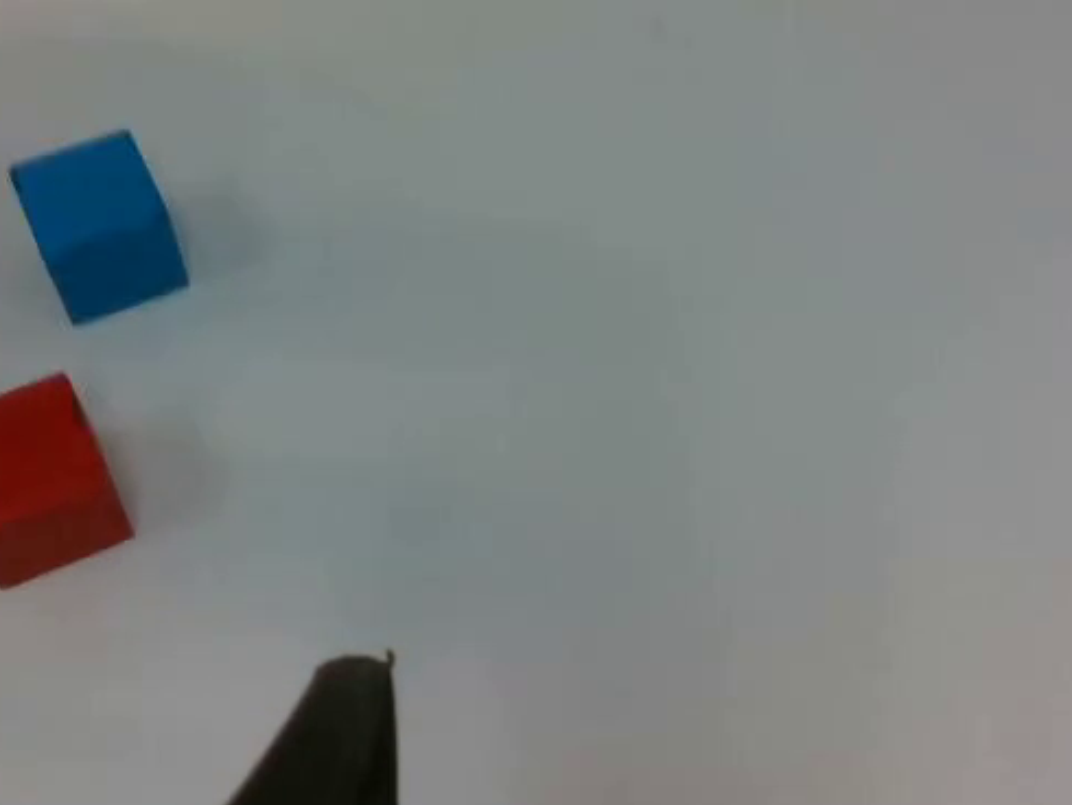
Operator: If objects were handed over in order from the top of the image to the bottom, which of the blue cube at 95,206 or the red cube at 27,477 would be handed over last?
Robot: The red cube
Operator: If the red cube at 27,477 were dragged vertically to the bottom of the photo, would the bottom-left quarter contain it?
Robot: Yes
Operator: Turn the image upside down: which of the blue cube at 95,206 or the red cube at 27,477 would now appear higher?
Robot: The red cube
